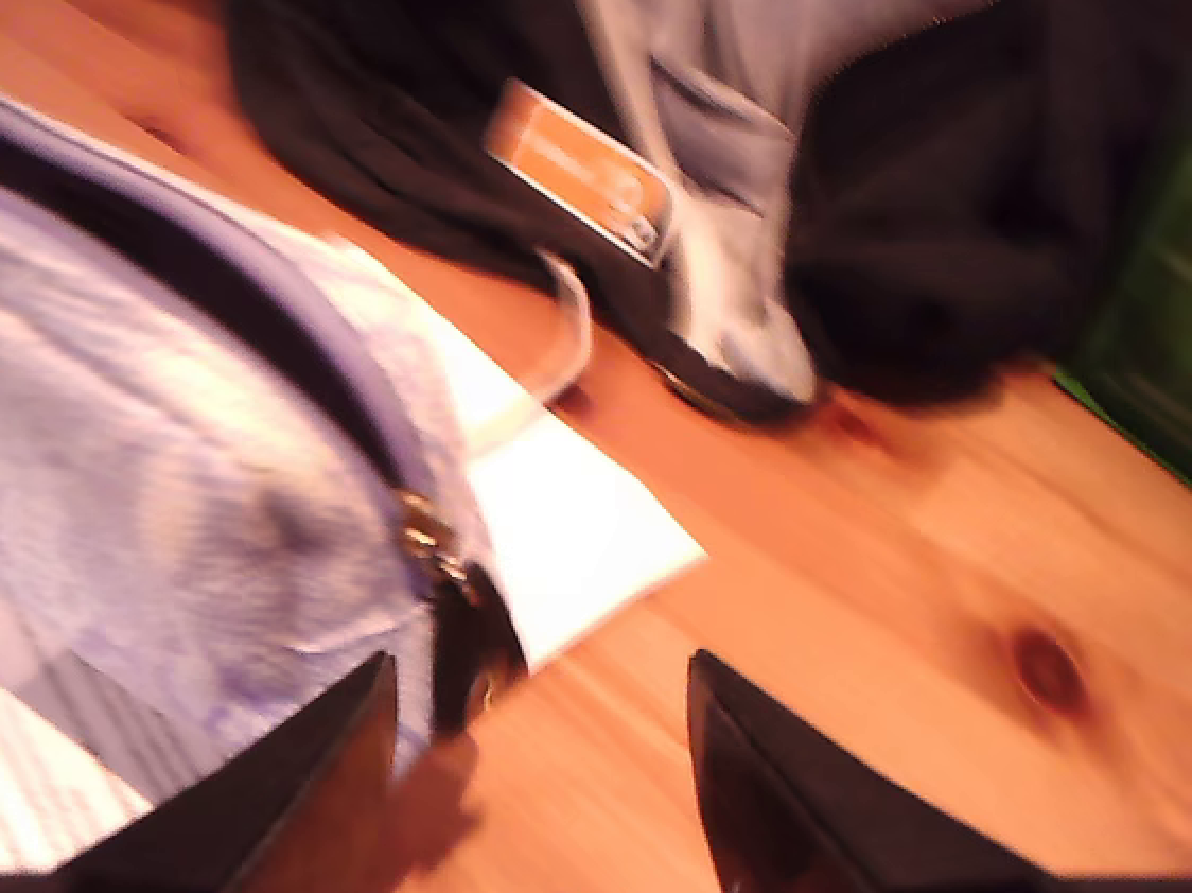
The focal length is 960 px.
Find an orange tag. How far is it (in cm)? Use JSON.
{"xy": [571, 162], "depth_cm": 43.9}
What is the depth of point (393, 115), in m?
0.459
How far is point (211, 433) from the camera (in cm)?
13.3
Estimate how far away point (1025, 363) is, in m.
0.375
